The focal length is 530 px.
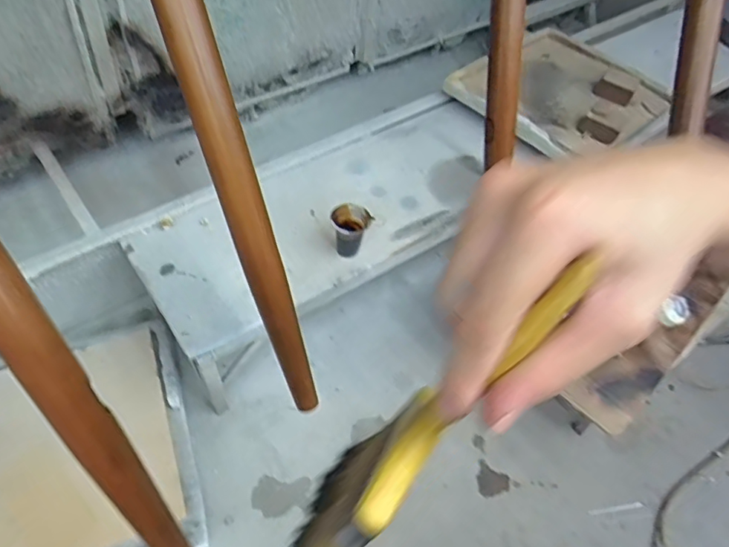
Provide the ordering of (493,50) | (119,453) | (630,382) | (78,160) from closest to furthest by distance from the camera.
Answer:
(119,453) < (493,50) < (630,382) < (78,160)

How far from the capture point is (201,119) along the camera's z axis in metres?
0.434

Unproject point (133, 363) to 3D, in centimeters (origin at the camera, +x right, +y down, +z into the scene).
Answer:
(-68.5, 26.4, 152.8)

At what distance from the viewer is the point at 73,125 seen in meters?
1.791

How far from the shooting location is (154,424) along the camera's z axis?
1437 millimetres

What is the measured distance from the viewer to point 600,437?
5.508 ft

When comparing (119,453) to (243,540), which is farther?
(243,540)

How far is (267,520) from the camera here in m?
1.459

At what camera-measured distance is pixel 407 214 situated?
1.753m

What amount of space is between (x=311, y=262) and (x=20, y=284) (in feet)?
3.955

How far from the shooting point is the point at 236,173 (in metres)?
0.455

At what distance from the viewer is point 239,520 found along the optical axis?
144.0 centimetres

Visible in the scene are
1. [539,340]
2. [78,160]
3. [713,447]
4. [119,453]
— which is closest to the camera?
[539,340]

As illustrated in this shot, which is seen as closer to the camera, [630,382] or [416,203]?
[630,382]

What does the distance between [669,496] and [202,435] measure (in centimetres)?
133.0

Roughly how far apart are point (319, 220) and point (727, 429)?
1.401m

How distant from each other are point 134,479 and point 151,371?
1.200 metres

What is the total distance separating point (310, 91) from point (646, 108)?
1412mm

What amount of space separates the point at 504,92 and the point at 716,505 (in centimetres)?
147.0

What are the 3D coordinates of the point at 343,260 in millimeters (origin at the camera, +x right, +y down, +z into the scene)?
(-65, -39, 1570)

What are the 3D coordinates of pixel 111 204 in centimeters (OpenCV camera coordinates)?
(-101.7, -27.8, 205.8)

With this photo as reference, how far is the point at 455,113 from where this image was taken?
1976 mm

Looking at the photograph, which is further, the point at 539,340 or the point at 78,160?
the point at 78,160
